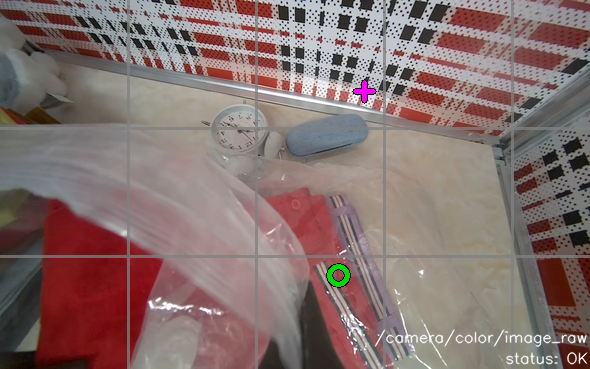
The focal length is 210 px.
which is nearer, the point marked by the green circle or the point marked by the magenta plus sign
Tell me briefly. The point marked by the green circle is closer to the camera.
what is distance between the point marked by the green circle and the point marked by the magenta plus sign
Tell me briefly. Looks like 0.374 m.
